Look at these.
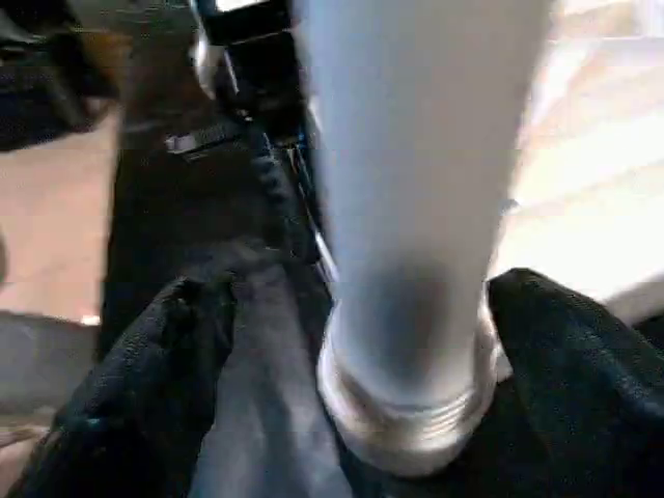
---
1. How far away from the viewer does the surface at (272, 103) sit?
Approx. 198 mm.
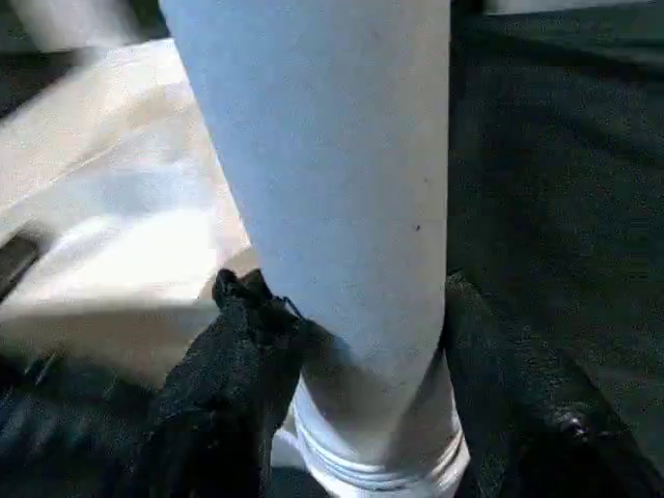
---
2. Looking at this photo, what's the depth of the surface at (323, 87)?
Approx. 56 mm.
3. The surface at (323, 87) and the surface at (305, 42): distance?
Approx. 6 mm.
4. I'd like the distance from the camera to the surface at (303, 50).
Approx. 53 mm.
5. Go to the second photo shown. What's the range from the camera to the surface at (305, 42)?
Approx. 53 mm.
